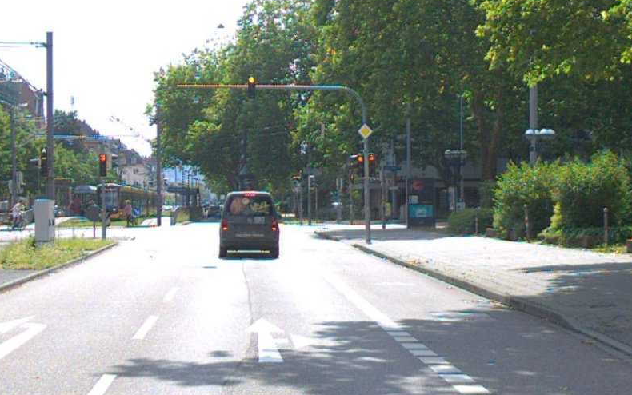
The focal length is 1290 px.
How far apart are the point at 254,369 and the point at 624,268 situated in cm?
1475

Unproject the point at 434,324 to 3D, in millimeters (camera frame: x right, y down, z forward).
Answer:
(1560, 1585, 16974)

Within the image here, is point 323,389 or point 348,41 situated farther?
point 348,41

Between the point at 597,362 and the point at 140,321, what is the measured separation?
258 inches

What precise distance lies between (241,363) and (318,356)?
0.99 meters

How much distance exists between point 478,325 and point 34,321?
5.76 metres

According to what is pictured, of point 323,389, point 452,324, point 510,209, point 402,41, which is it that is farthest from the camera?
point 402,41

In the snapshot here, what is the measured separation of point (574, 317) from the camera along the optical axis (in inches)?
664

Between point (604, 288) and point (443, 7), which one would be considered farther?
point (443, 7)

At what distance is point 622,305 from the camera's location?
18.1 meters

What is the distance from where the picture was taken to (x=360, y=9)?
2718 inches

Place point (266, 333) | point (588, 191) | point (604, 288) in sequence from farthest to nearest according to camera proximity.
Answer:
1. point (588, 191)
2. point (604, 288)
3. point (266, 333)

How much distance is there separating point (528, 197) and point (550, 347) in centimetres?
2889

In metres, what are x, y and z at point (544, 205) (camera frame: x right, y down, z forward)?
(7.50, 0.25, 42.51)

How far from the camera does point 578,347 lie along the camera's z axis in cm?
1412

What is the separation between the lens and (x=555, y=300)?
19259 mm

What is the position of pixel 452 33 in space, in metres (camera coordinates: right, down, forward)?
(6.45, -7.42, 61.04)

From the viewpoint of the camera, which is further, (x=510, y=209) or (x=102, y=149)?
(x=102, y=149)

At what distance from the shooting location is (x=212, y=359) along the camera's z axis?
12706 millimetres

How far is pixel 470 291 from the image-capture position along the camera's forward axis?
23464 mm

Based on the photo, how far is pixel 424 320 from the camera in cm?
1743

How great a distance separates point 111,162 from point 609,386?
38685 mm

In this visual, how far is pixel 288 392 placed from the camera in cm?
1047
